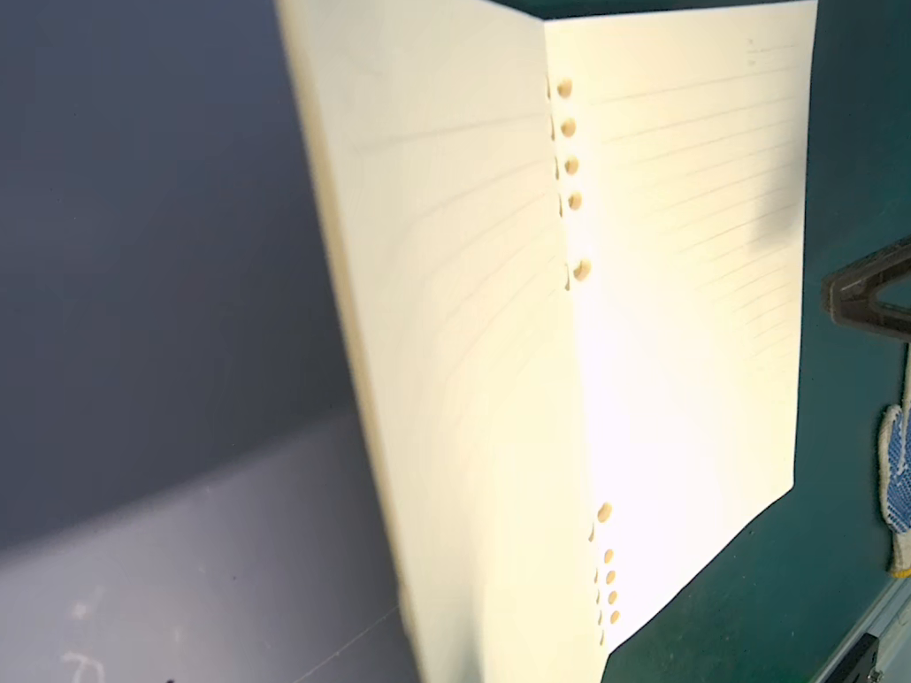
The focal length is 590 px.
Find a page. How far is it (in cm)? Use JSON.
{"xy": [678, 91], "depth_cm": 19.8}
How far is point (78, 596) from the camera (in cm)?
11.7
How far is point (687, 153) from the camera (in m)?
0.207
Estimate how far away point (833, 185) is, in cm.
28.4
